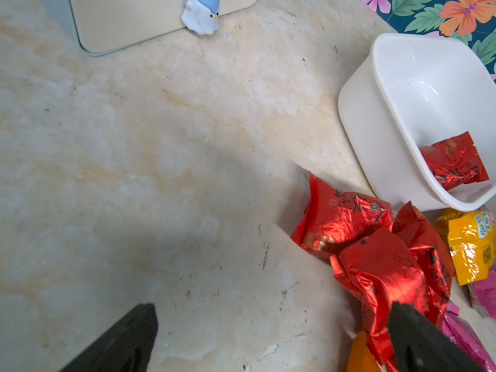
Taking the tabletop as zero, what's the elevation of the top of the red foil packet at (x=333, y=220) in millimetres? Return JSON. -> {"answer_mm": 38}
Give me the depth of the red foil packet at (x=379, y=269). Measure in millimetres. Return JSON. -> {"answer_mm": 165}
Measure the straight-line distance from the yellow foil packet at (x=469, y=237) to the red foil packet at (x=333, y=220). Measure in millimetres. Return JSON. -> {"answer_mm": 126}
